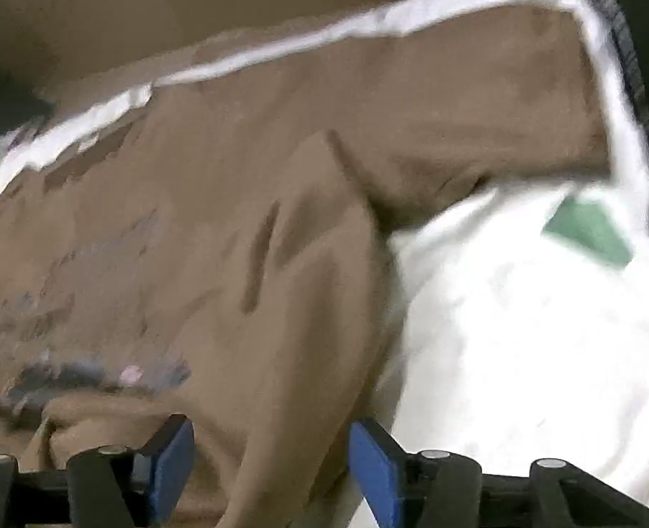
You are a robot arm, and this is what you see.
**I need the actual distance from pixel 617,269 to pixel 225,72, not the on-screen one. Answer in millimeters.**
Straight line: 395 mm.

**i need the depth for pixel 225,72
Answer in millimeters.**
I'd say 498 mm.

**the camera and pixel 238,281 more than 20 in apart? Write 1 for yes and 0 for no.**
0

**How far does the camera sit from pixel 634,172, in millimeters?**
Looks like 285 mm.

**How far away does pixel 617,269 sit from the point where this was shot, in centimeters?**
About 25.9 cm from the camera.

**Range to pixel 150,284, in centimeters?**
36.5 cm.

